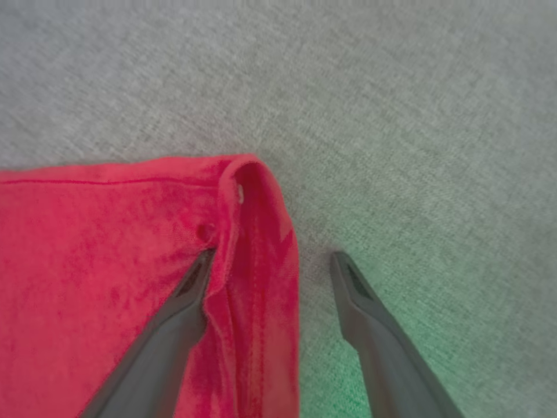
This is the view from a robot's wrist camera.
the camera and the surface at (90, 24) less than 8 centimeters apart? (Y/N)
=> N
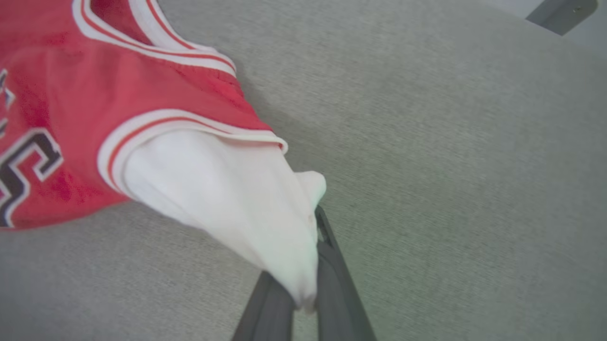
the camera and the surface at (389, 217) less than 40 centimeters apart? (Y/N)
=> Y
